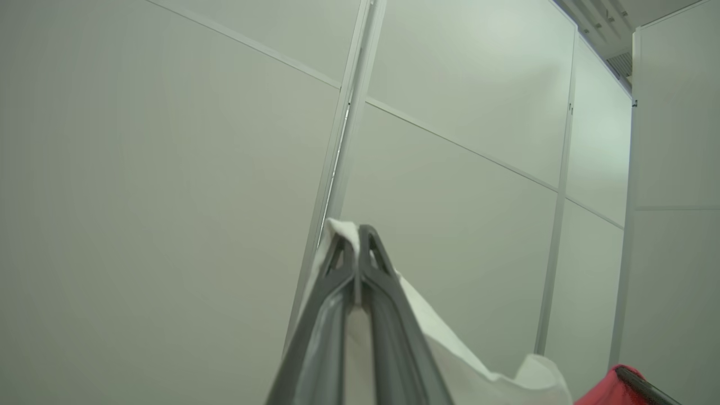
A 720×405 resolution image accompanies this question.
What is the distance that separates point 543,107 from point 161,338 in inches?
57.87

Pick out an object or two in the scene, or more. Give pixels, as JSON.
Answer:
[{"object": "garment", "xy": [450, 349]}]

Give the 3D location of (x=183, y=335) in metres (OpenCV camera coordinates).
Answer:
(-0.356, 0.243, 0.544)

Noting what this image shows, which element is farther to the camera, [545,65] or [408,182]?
[545,65]

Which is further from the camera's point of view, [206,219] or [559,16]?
[559,16]

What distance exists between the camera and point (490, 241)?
3.209ft

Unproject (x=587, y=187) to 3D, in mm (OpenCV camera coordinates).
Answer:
(1075, -132, 1268)

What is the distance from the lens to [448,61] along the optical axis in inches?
33.74

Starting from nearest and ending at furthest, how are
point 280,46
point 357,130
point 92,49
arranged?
point 92,49 → point 280,46 → point 357,130

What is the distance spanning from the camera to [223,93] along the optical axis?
1.859 ft

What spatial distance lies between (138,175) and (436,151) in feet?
2.445

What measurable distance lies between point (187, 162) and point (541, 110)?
127.9cm

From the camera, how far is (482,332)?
37.77 inches

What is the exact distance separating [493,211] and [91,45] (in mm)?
1120

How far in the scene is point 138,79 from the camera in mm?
490

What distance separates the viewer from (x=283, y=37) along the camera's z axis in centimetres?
61.4

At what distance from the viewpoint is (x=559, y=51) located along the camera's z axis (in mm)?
1183

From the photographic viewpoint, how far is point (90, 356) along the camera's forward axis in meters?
0.465
